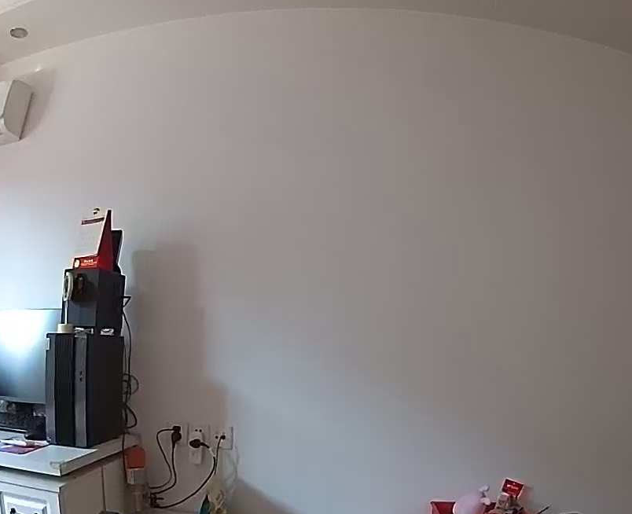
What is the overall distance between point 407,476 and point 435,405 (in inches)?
10.78

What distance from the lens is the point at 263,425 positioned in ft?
5.32

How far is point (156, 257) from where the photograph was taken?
71.14 inches

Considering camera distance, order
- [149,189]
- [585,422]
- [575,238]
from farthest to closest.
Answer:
[149,189] → [575,238] → [585,422]

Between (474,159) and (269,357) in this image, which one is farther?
(474,159)

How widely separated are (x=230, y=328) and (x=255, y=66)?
112.5cm

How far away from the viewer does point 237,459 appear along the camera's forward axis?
1599 mm

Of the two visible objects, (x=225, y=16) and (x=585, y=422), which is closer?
(x=585, y=422)

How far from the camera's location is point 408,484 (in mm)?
1537

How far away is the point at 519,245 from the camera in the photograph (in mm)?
1723

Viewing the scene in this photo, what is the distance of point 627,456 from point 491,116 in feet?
4.81

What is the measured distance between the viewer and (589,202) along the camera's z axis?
1749 mm

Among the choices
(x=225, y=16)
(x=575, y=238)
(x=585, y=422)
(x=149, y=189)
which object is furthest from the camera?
(x=225, y=16)

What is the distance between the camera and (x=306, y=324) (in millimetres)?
1700

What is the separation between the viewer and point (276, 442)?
5.265 feet

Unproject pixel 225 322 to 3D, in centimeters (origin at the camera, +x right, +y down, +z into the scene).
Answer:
(-32.5, 23.0, 172.2)

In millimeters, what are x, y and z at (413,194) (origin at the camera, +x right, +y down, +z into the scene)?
(357, -243, 1795)

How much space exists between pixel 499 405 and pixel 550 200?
0.83m

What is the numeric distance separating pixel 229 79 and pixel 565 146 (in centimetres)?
141.8

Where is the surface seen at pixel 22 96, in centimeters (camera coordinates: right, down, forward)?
(-143.2, -89.7, 201.7)

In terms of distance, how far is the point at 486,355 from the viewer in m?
1.63

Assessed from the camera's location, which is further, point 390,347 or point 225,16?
point 225,16

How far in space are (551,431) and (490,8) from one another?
1795mm
